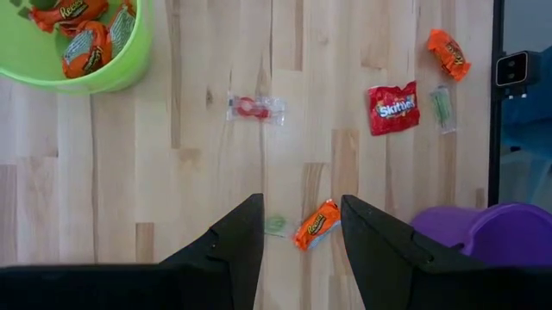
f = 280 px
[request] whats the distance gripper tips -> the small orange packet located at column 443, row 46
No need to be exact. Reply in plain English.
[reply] Around 42 centimetres to the small orange packet located at column 443, row 46.
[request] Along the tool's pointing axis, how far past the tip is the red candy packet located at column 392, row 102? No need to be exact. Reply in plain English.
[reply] Something like 31 centimetres.
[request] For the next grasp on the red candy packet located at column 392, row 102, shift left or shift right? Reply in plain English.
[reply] Right, that's it.
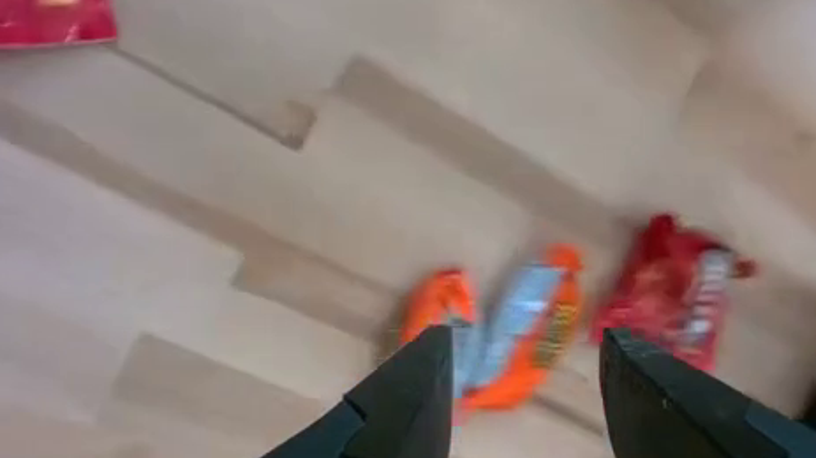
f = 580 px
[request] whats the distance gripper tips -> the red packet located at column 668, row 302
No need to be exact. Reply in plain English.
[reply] Around 16 centimetres to the red packet located at column 668, row 302.
